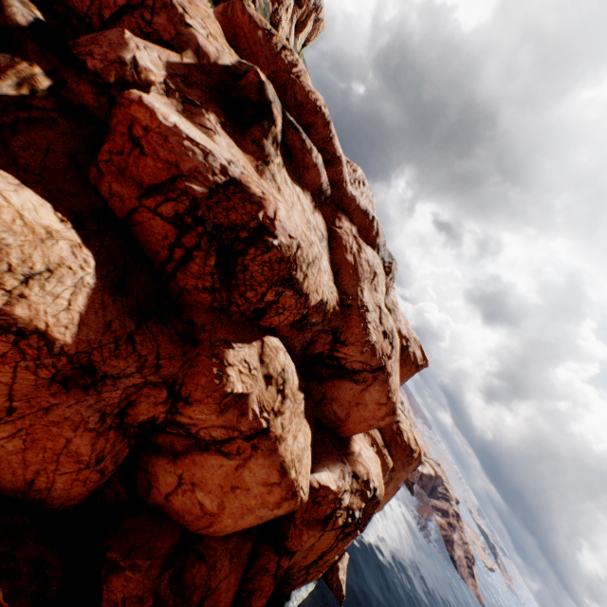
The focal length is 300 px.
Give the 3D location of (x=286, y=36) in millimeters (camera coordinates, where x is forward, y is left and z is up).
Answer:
(79062, 4324, 69550)

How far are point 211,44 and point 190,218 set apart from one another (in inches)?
660

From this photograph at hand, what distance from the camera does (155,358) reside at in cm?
1836

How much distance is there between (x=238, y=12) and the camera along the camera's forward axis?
29703 mm

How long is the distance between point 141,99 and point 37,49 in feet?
19.6

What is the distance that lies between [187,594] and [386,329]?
1085 inches

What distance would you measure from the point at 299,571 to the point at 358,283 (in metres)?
31.6

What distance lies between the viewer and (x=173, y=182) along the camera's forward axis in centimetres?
1809

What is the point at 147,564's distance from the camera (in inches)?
788

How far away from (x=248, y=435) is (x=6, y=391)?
13.2 m

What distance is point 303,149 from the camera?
28.2 meters

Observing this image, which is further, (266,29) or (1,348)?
(266,29)

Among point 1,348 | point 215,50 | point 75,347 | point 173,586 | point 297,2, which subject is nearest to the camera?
point 1,348

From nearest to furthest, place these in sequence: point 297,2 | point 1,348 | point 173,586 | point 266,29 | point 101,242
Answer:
point 1,348
point 101,242
point 173,586
point 266,29
point 297,2

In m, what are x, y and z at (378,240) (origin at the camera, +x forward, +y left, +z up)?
(35.78, -8.89, 7.44)

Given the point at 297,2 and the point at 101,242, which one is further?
the point at 297,2

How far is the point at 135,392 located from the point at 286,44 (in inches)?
1423

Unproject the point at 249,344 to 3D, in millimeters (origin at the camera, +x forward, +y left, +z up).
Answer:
(22297, 3937, -3031)

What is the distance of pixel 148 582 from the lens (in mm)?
19938

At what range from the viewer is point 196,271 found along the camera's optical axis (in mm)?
19250

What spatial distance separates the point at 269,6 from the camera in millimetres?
71125

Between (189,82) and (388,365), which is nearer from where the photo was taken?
(189,82)

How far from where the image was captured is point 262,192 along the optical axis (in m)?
21.0
